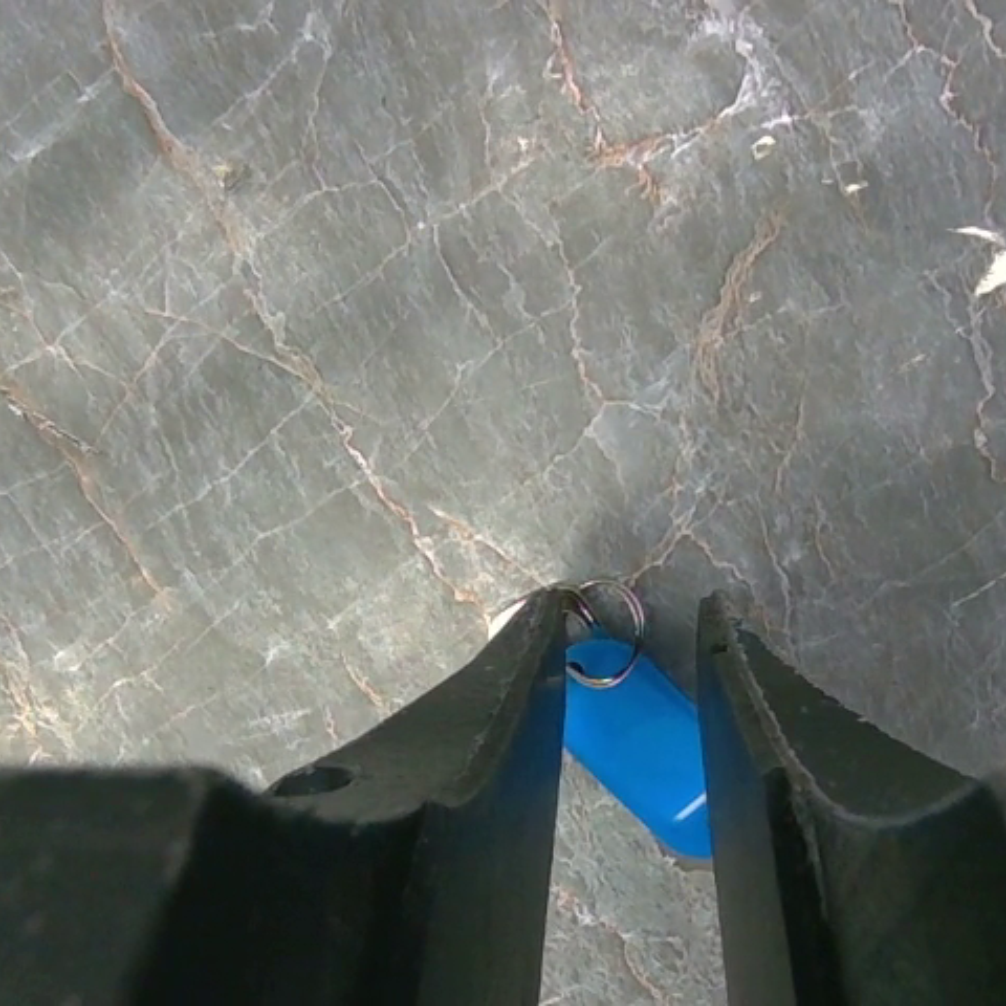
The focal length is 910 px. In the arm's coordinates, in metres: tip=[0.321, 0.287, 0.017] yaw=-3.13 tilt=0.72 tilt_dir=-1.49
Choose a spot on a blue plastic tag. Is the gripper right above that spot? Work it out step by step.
Blue plastic tag: at (627, 722)
Spot straight below the gripper: (633, 593)
Gap right in the image ≈ -0.001 m
Gap up in the image ≈ -0.021 m
Image right, in the arm's axes = (cos(yaw), sin(yaw)) = (cos(-3.13), sin(-3.13)) = (-1.000, -0.012)
Image up, in the arm's axes = (-sin(yaw), cos(yaw)) = (0.012, -1.000)
Move = gap right · image right + gap up · image up = -0.001 · (-1.000, -0.012) + (-0.021) · (0.012, -1.000) = (0.001, 0.021) m
New position = tip + move = (0.321, 0.287) + (0.001, 0.021) = (0.322, 0.308) m
Length of the move = √(0.001² + 0.021²) = 0.021 m
Lined up (within 0.02 m)? 0.021 ≥ 0.02, so no
